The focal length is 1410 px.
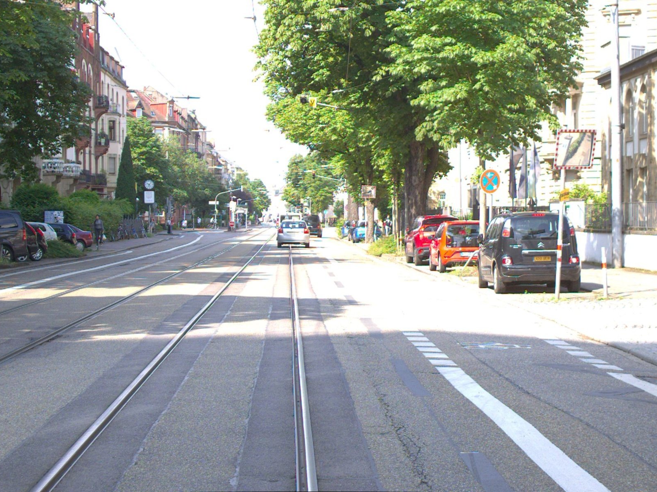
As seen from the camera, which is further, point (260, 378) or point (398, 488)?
point (260, 378)

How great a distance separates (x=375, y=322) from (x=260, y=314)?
1838 mm

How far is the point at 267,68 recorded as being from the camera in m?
58.2

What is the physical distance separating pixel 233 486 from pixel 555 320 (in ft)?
47.0

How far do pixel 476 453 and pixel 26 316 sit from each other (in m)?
12.6

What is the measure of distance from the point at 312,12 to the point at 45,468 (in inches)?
1776

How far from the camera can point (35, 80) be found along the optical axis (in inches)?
2090

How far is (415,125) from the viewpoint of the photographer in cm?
5420

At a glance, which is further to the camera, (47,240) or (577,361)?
(47,240)

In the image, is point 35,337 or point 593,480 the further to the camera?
point 35,337

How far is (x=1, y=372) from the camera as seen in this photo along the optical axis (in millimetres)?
13270

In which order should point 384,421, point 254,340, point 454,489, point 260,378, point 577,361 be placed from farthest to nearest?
1. point 254,340
2. point 577,361
3. point 260,378
4. point 384,421
5. point 454,489

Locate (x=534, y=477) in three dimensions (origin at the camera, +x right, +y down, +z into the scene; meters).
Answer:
(1.20, 1.34, 8.23)

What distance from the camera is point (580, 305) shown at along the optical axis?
24.6 meters

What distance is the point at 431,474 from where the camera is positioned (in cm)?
822

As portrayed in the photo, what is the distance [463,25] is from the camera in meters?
35.3

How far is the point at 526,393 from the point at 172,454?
445 cm

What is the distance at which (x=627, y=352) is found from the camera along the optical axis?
56.1 feet

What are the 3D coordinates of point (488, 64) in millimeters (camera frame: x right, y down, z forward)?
(3892, -4394, 34407)

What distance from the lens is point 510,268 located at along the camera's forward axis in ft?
92.6

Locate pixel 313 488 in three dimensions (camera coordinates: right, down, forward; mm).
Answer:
(-86, 1369, 7993)

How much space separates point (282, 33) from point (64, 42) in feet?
27.1

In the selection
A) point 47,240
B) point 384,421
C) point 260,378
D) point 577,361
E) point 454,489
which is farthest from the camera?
point 47,240
